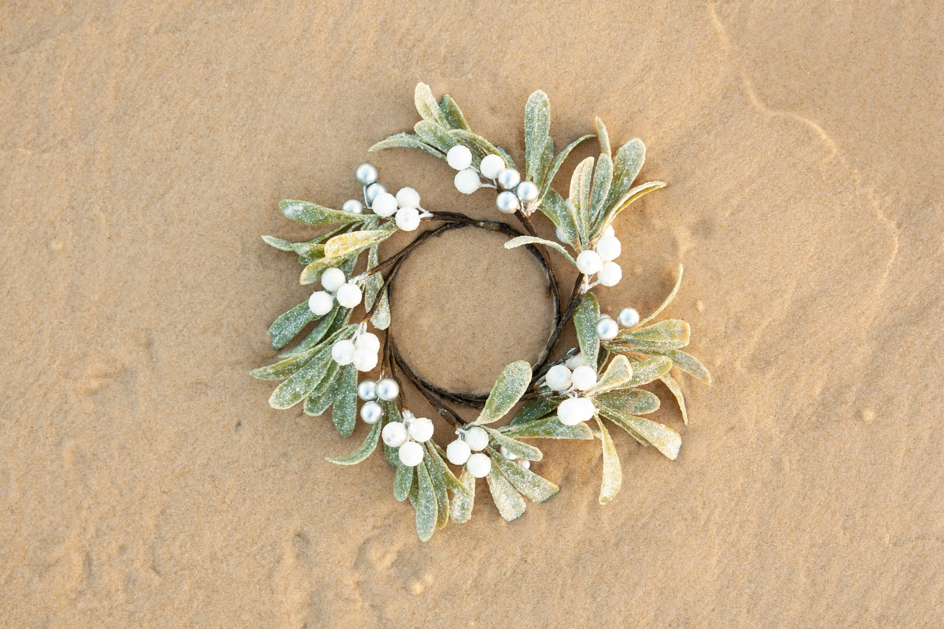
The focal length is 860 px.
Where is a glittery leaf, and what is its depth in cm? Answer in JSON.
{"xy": [609, 467], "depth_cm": 44.4}
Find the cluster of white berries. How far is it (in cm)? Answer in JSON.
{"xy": [493, 173], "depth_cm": 45.1}
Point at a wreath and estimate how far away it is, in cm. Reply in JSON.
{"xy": [539, 385], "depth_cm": 46.1}
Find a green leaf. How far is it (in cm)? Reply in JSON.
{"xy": [537, 137], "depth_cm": 45.4}
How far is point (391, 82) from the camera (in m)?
0.474
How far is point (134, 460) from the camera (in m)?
0.465
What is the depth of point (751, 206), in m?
0.468
